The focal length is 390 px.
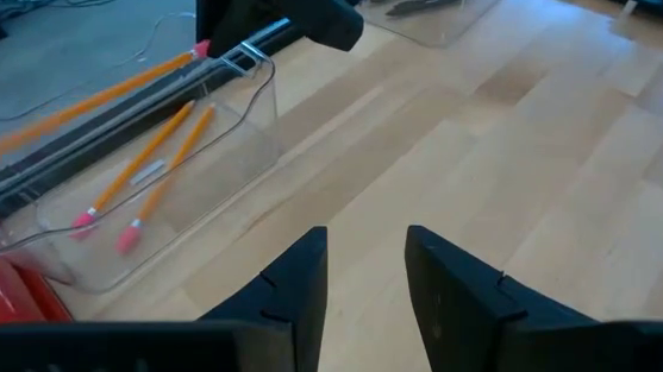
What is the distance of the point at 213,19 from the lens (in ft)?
0.98

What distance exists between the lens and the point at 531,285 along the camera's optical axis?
0.32 meters

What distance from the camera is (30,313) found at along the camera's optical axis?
0.906 ft

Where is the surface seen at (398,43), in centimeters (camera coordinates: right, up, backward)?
(9.1, 19.6, -52.5)

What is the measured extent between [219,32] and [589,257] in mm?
362

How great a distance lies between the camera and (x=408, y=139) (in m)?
0.42

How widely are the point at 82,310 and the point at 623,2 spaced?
2.537 ft

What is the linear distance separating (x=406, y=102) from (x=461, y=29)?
0.17 meters

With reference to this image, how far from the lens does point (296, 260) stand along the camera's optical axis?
0.266ft

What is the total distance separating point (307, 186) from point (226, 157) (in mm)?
99

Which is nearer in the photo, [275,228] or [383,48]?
[275,228]

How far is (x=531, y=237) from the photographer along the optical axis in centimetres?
34.4

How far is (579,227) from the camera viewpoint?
348mm

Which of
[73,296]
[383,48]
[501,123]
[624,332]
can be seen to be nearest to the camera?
[624,332]

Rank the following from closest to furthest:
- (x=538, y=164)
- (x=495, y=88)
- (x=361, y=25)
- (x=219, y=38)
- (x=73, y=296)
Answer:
(x=361, y=25)
(x=219, y=38)
(x=73, y=296)
(x=538, y=164)
(x=495, y=88)

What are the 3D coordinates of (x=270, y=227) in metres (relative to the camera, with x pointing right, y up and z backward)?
(-0.057, -0.039, -0.363)

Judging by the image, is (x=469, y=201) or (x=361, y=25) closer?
(x=361, y=25)

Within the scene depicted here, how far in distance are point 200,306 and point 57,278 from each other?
0.14 m

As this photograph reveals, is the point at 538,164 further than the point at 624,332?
Yes

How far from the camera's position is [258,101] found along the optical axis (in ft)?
1.53

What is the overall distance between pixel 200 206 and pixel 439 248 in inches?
13.06

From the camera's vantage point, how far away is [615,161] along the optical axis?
1.280 ft

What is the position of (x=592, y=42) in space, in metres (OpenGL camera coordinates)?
(0.348, 0.192, -0.508)
